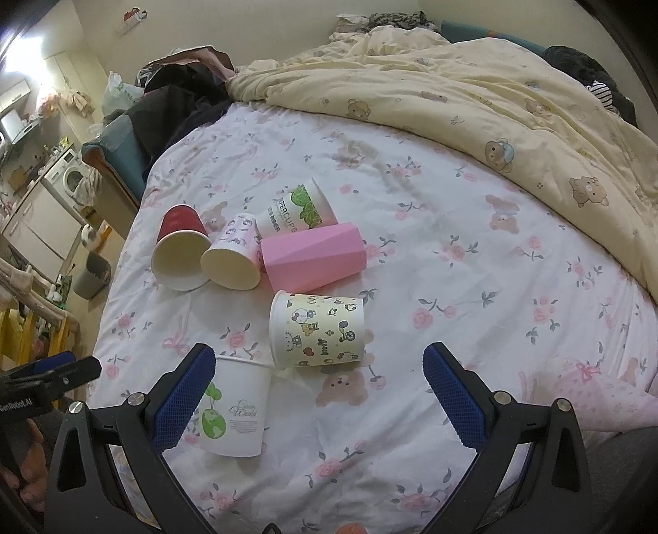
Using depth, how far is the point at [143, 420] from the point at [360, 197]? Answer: The real-world distance between the point at [143, 420] and the point at [360, 197] is approximately 34.3 cm.
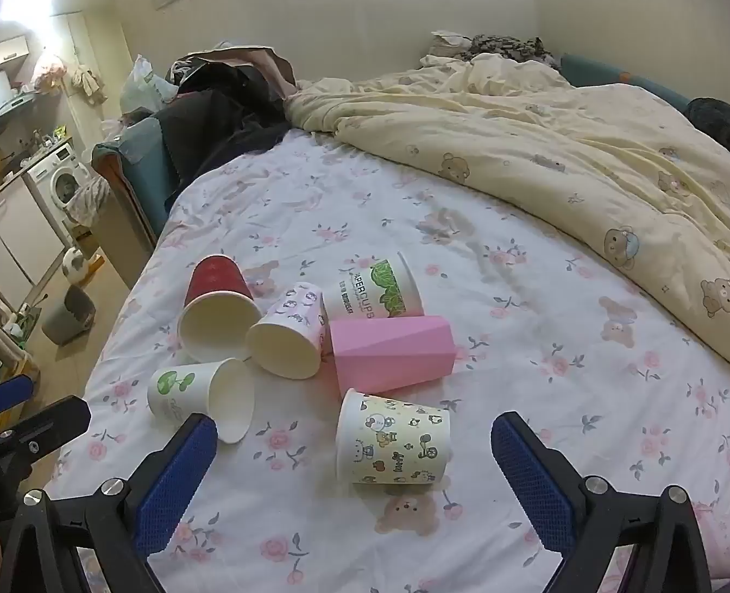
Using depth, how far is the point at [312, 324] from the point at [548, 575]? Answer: The real-world distance between the point at [312, 324] and the point at [548, 575] is approximately 27.3 cm.
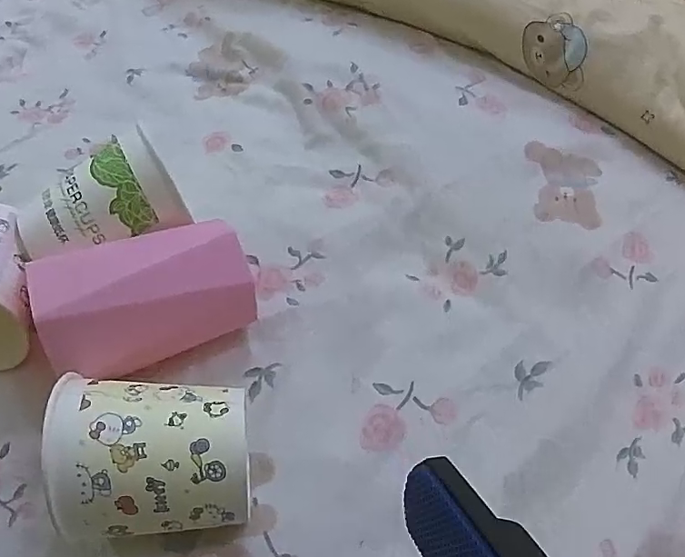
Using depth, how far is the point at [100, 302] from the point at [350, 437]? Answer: The real-world distance between the point at [100, 302] and the point at [350, 437] is approximately 12.3 cm.
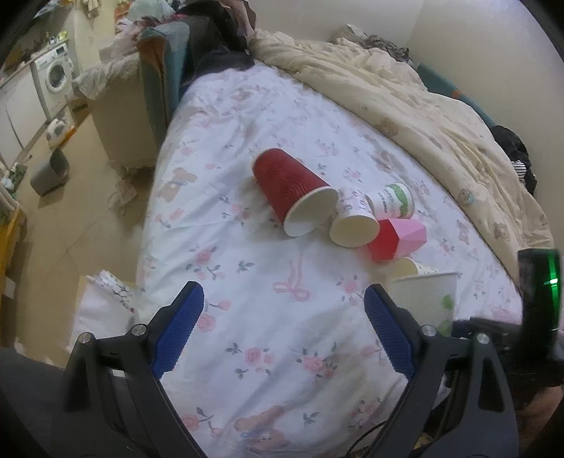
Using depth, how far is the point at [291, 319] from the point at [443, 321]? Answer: The real-world distance between the point at [291, 319] and the point at [443, 321] is approximately 16.9 cm.
